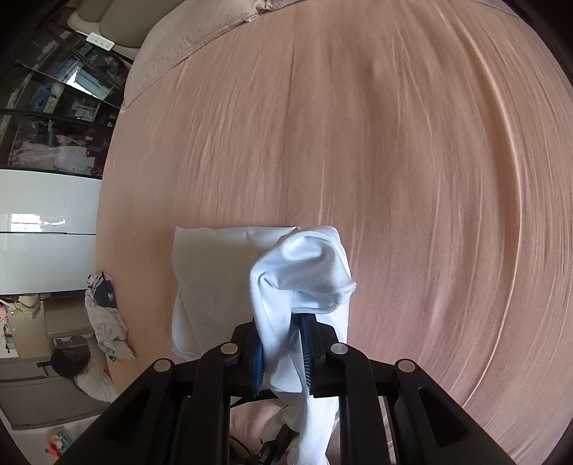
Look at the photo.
Tell me by how much the surface at [429, 197] is farther from the camera than the surface at [384, 389]. Give it in inches. Tell me briefly. Answer: Just about 3.8 in.
Let me know the depth of the surface at [246, 200]. Give it in inches. Tell me briefly. Answer: Its depth is about 10.2 in.
Are the camera and the surface at [370, 276] separated by more than 13 in? Return a boolean. Answer: False
The surface at [156, 347] further away than the surface at [417, 297]? Return a boolean. Answer: True
What's the distance from my viewpoint to the surface at [239, 358]? Give it in inches. Tell me briefly. Answer: I'd estimate 3.0 in.
Estimate the distance that separates the surface at [384, 389] and the surface at [246, 200]. Give it in inches. Tell me briefly. Answer: Approximately 9.4 in.
what is distance between the surface at [370, 276] and the surface at [429, 197]
Give it in inches. Tell me briefly. Answer: Roughly 3.6 in in a straight line.
